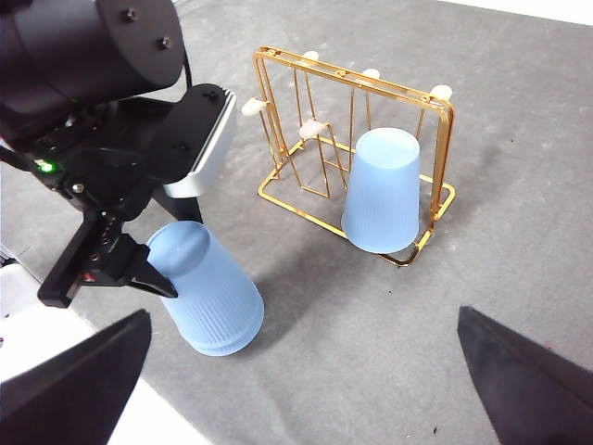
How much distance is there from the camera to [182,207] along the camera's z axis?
340 mm

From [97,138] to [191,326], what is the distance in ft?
0.666

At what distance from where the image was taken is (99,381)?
0.097 m

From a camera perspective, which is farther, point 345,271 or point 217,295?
point 345,271

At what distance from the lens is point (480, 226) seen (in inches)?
18.78

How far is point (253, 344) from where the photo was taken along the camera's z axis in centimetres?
44.1

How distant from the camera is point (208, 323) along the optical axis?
1.234ft

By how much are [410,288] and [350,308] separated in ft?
0.220

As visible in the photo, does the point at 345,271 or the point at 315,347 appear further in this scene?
the point at 345,271

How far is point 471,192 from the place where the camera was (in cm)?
50.7

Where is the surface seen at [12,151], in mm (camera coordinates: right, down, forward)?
(-154, -37, 222)

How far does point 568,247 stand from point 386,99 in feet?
1.067

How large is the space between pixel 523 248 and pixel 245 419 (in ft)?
1.104

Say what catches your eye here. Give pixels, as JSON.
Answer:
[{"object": "cupholder", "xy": [306, 121]}]

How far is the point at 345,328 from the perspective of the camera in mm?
434

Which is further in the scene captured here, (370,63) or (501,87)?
(370,63)

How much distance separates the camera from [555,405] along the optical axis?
81 millimetres

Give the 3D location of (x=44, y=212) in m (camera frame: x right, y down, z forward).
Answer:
(-0.380, -0.012, 0.616)
